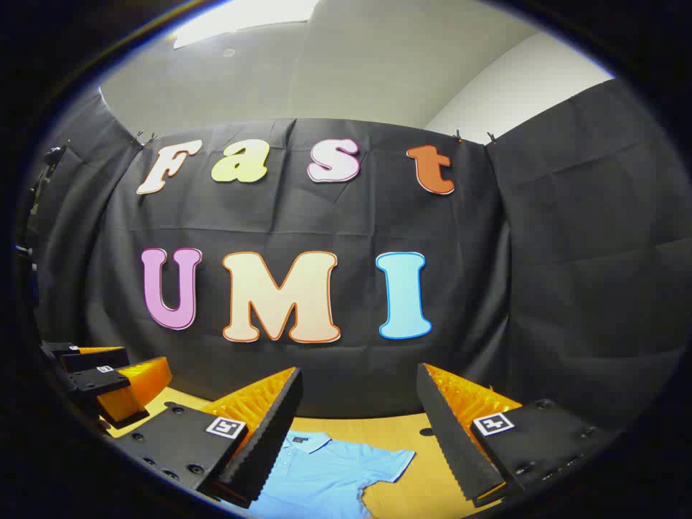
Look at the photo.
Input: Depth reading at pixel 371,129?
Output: 928 mm
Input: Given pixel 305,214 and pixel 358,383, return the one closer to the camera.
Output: pixel 358,383
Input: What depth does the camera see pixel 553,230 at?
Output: 575 mm
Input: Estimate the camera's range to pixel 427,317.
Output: 659 mm
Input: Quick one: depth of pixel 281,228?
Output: 715 mm
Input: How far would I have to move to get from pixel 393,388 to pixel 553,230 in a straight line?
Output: 838 mm
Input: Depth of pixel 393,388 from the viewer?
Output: 595 mm
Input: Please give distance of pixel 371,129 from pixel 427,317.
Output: 955 mm
